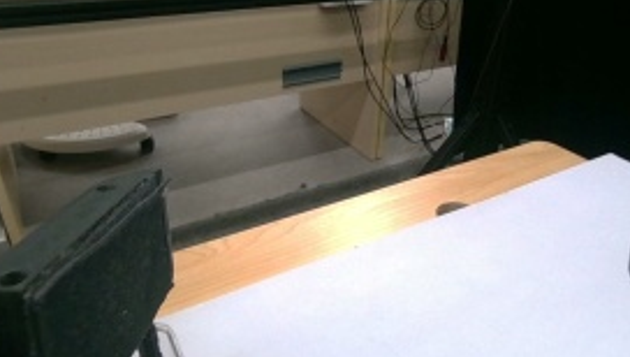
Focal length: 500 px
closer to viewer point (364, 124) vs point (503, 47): point (503, 47)
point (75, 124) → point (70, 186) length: 0.44m
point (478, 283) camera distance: 0.42m
